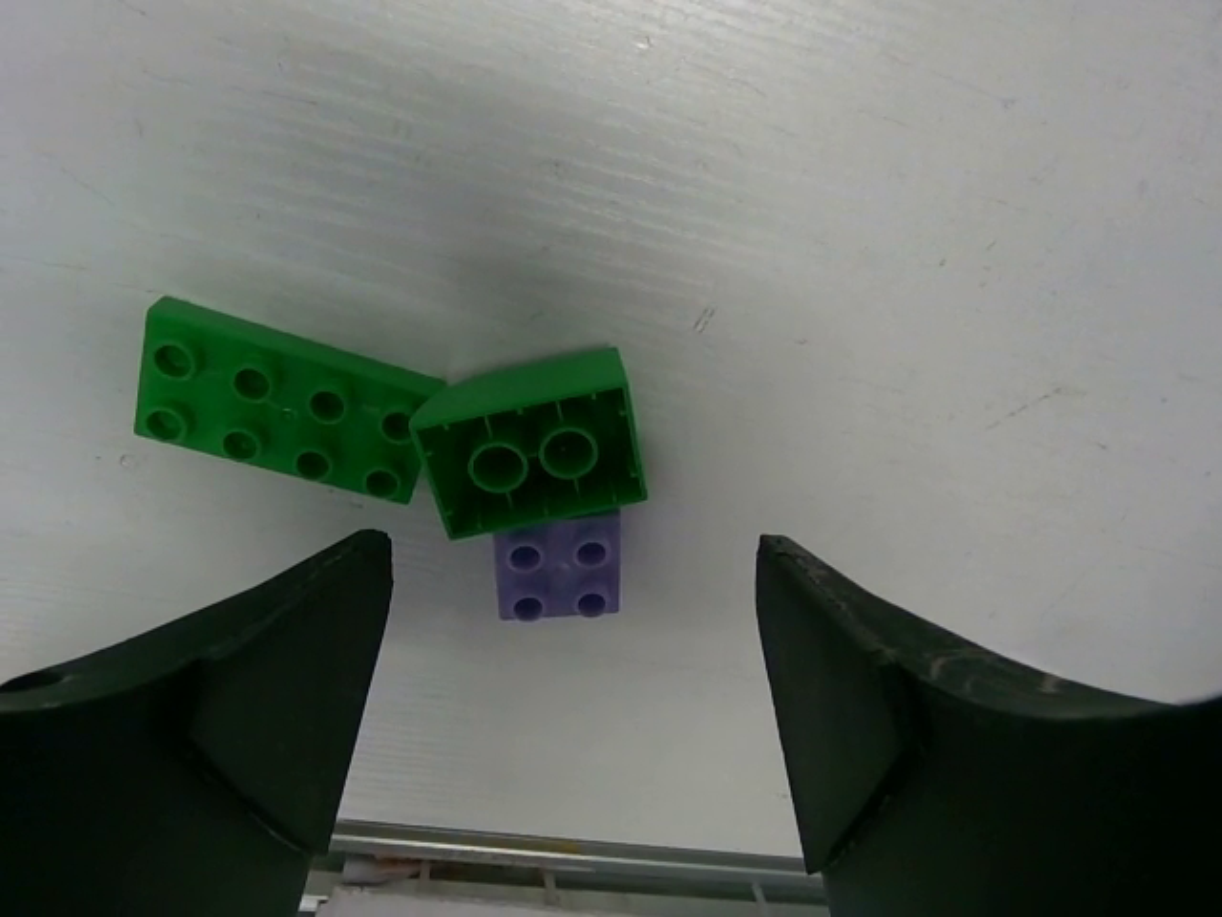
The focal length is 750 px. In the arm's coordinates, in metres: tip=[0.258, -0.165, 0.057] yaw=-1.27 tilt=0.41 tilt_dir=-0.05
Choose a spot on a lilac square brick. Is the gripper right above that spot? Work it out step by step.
Lilac square brick: at (558, 568)
Going straight down, the gripper lands at: (558, 485)
Error right in the picture: about 0.000 m
Error up in the picture: about -0.024 m
Picture right, in the arm's axes = (cos(yaw), sin(yaw)) = (cos(-1.27), sin(-1.27)) = (0.296, -0.955)
Picture up, in the arm's axes = (-sin(yaw), cos(yaw)) = (0.955, 0.296)
Move = error right * picture right + error up * picture up = 0.000 * (0.296, -0.955) + (-0.024) * (0.955, 0.296) = (-0.023, -0.007) m
Target = tip + move = (0.258, -0.165) + (-0.023, -0.007) = (0.235, -0.172) m
Distance to move = sqrt((-0.023)^2 + (-0.007)^2) = 0.024 m
Lined up (within 0.02 m)? 0.024 >= 0.02, so no
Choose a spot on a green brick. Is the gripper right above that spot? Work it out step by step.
Green brick: at (249, 392)
Going straight down, the gripper lands at: (558, 485)
Error right in the picture: about -0.067 m
Error up in the picture: about 0.022 m
Picture right, in the arm's axes = (cos(yaw), sin(yaw)) = (cos(-1.27), sin(-1.27)) = (0.296, -0.955)
Picture up, in the arm's axes = (-sin(yaw), cos(yaw)) = (0.955, 0.296)
Move = error right * picture right + error up * picture up = -0.067 * (0.296, -0.955) + 0.022 * (0.955, 0.296) = (0.001, 0.070) m
Target = tip + move = (0.258, -0.165) + (0.001, 0.070) = (0.259, -0.095) m
Distance to move = sqrt(0.001^2 + 0.070^2) = 0.070 m
Lined up (within 0.02 m)? 0.070 >= 0.02, so no
